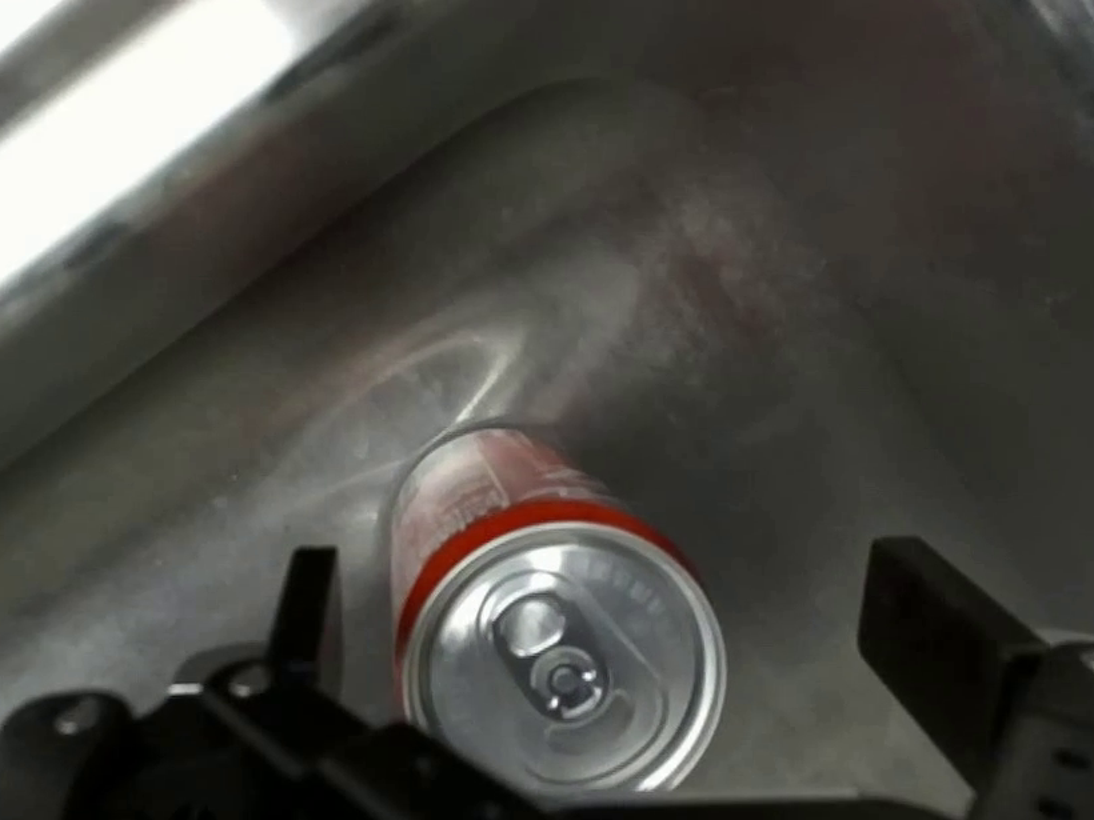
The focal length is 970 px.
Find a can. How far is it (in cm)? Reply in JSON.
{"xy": [561, 642], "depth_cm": 16.2}
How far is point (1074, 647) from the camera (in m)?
0.116
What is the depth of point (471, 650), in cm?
16.2
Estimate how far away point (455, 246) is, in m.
0.247
